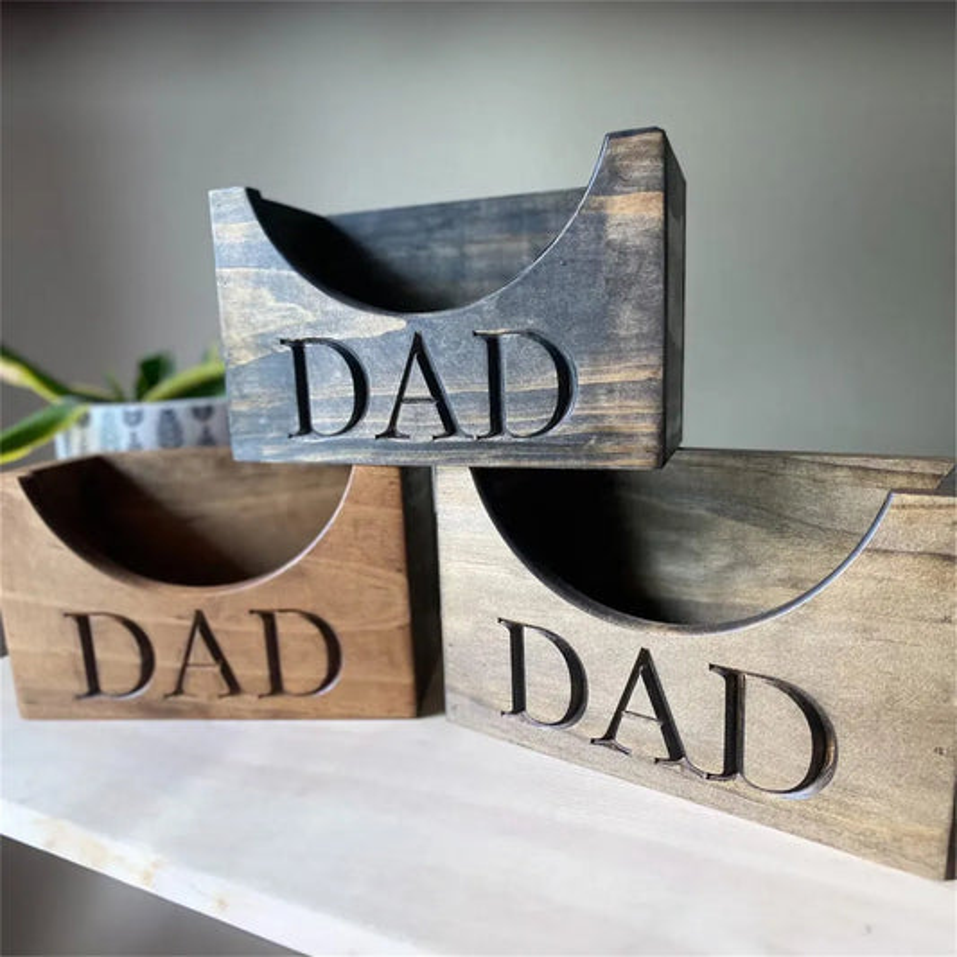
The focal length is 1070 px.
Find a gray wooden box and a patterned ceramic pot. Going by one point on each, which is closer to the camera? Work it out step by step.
Gray wooden box: at (462, 324), depth ≈ 35.5 cm
Patterned ceramic pot: at (146, 426), depth ≈ 47.6 cm
Comparison: 35.5 < 47.6
Closer: gray wooden box
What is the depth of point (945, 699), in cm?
30.4
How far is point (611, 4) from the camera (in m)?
0.553
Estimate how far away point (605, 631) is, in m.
0.356
